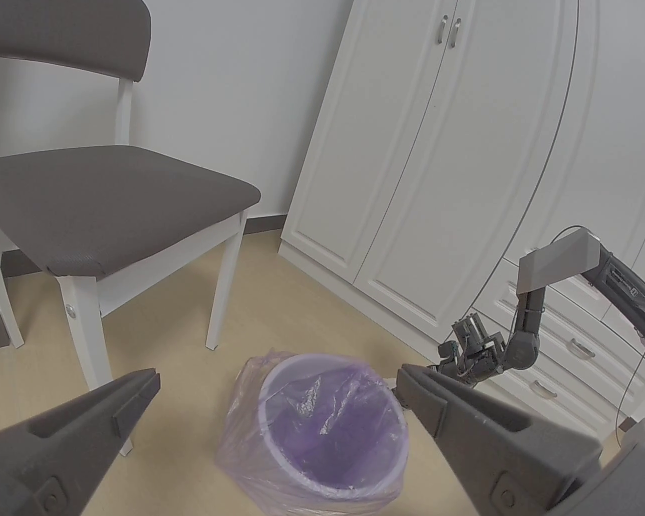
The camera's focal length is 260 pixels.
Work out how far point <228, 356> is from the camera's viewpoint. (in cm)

61.8 cm

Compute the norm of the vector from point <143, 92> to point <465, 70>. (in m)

0.985 m

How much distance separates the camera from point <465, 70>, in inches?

25.8 in

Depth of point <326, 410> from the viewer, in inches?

14.9 in

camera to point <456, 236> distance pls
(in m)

0.794 m

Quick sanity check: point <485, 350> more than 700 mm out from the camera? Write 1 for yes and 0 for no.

0

